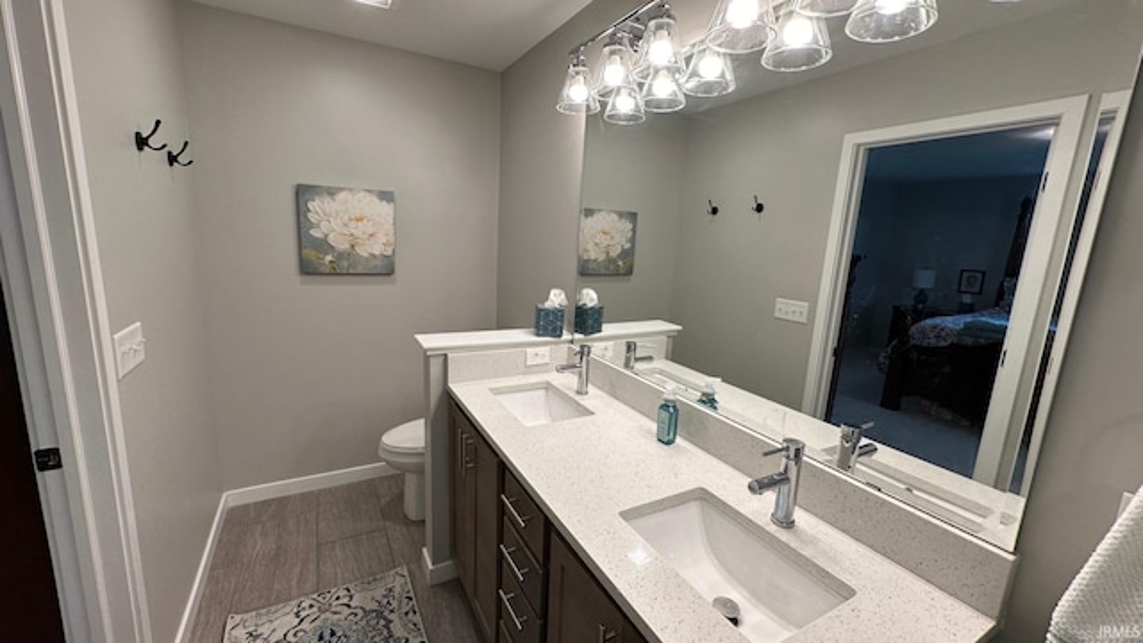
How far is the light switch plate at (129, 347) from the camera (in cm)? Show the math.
Edges: (140, 322), (118, 379)
Real size ≈ 17.9 cm
Size in the image = sqrt((140 - 118)^2 + (379 - 322)^2) = 61 px
Focal length ≈ 450 px
Depth = focal length * real size / size in the image = 450 * 17.9 / 61 = 132.0 cm
